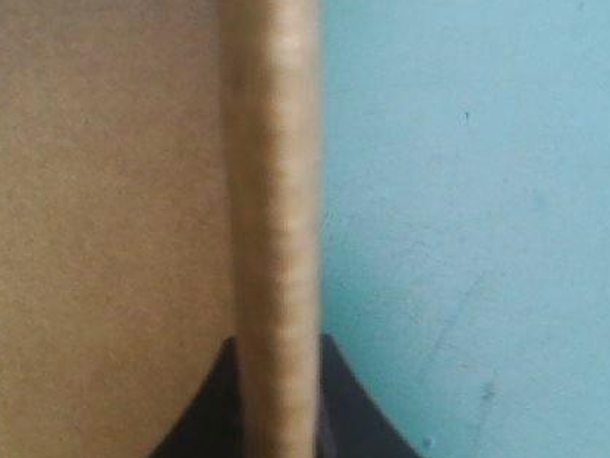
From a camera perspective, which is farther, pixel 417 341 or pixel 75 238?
pixel 417 341

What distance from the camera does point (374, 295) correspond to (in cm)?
38.0

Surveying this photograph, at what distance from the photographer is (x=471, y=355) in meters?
0.369

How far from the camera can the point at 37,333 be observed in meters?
0.163

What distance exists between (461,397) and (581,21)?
21.2cm

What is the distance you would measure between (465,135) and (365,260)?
8.7cm

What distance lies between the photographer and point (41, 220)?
6.25 inches

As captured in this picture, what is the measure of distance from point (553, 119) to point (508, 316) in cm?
10.8

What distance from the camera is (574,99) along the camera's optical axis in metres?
0.393

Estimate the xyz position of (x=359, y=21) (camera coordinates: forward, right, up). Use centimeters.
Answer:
(41.4, 3.2, 11.9)

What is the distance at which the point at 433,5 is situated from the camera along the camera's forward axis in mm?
412

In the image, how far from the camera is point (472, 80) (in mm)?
400

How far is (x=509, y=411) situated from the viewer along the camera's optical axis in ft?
1.186

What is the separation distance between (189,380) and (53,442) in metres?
0.035

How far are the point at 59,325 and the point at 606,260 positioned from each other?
0.294 m

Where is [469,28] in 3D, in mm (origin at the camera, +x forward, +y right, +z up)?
(407, 92, 112)

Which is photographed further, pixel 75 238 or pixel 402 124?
pixel 402 124

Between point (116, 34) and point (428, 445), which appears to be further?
point (428, 445)

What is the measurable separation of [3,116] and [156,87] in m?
0.035

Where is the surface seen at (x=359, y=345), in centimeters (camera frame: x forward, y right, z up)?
(37.5, 2.8, -5.9)

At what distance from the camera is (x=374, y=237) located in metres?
0.386
